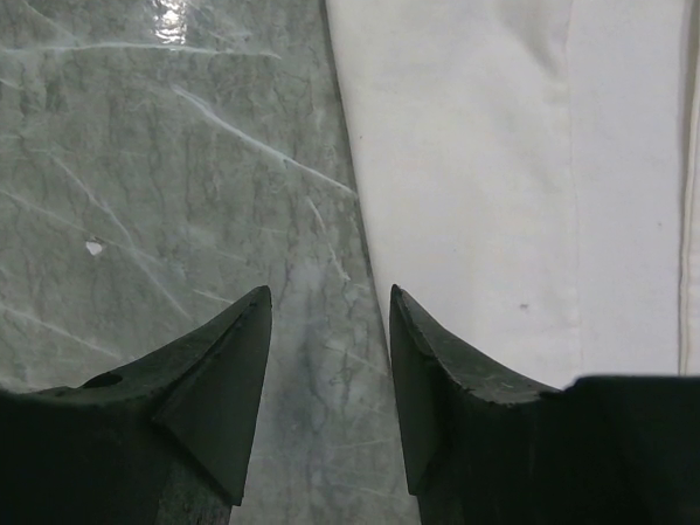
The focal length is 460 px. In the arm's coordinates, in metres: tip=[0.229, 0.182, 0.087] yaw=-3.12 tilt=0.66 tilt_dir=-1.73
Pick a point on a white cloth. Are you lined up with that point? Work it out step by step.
White cloth: pixel (484, 221)
Going straight down, the gripper lands at: (313, 244)
Gap right in the picture ≈ 0.087 m
Gap up in the picture ≈ 0.008 m
Picture right, in the arm's axes = (cos(yaw), sin(yaw)) = (cos(-3.12), sin(-3.12)) = (-1.000, -0.022)
Picture up, in the arm's axes = (-sin(yaw), cos(yaw)) = (0.022, -1.000)
Move = gap right × picture right + gap up × picture up = 0.087 × (-1.000, -0.022) + 0.008 × (0.022, -1.000) = (-0.087, -0.010) m
New position = tip + move = (0.229, 0.182) + (-0.087, -0.010) = (0.142, 0.172) m
Length of the move = √((-0.087)² + (-0.010)²) = 0.088 m
Lined up (within 0.02 m)? 0.088 ≥ 0.02, so no
